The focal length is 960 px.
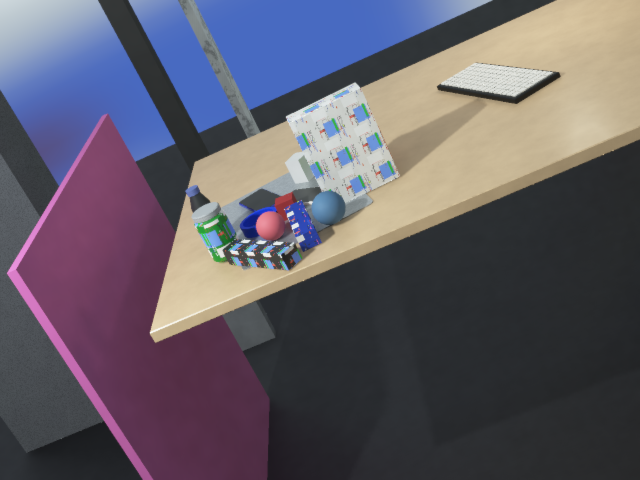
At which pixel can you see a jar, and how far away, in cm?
(214, 229), 206.2 cm

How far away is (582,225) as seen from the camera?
336.5cm

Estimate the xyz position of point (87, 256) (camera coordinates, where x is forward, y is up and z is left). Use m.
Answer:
(2.247, -0.038, 0.542)

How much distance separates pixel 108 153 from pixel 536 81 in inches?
47.25

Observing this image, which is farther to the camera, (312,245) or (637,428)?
(637,428)

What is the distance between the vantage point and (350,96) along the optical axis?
6.598 feet

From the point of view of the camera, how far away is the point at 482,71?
2.42m

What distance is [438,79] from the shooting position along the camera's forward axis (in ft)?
8.44

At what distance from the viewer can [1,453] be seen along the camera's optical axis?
3776 mm

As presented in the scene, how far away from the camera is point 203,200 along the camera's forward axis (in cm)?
215.8

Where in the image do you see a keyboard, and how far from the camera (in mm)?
(498, 82), 2296 mm

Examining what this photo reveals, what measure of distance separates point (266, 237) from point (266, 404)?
4.149 feet

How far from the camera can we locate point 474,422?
2683mm

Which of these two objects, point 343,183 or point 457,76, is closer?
point 343,183

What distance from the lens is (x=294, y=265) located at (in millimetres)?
1927

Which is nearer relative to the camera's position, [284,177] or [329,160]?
[329,160]

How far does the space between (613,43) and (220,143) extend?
14.008 feet

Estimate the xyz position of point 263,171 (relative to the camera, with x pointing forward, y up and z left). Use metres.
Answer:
(2.537, 0.180, 0.149)

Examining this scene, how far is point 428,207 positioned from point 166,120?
245.6cm
